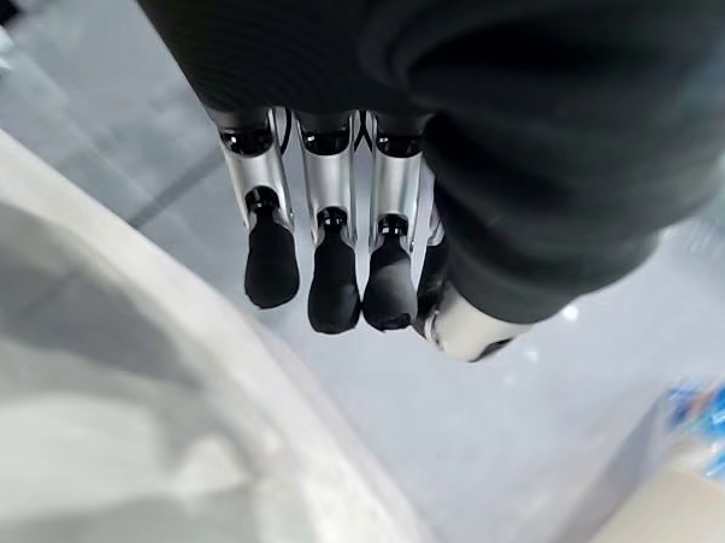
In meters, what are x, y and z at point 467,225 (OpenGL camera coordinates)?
(0.021, 0.009, -0.075)

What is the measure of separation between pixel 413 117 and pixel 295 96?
0.93 inches

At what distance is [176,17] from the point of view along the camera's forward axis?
7.0cm

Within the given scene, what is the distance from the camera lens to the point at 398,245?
0.134m

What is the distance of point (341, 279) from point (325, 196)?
0.036 metres

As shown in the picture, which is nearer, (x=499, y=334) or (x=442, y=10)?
(x=442, y=10)

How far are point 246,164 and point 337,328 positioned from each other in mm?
62

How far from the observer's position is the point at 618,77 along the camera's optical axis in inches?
1.77

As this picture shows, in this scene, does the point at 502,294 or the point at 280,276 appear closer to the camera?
the point at 502,294

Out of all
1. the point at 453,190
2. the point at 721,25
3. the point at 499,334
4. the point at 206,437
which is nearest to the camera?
the point at 721,25

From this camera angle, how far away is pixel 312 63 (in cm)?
6.6

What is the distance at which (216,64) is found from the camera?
7.4cm

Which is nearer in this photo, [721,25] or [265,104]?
[721,25]

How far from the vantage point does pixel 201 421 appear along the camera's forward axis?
0.156 m

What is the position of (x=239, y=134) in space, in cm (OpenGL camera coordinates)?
(-3.7, 4.0, -11.7)

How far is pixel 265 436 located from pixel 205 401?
0.031 meters

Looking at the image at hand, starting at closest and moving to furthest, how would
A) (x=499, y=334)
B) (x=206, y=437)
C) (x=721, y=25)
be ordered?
(x=721, y=25) → (x=499, y=334) → (x=206, y=437)

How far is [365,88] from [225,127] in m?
0.060

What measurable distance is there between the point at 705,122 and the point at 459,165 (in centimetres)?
3.3

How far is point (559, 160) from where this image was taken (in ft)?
0.184

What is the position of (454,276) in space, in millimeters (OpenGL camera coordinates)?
(23, -1, -92)

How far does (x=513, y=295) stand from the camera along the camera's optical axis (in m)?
0.081

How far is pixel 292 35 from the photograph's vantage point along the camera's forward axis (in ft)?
0.203
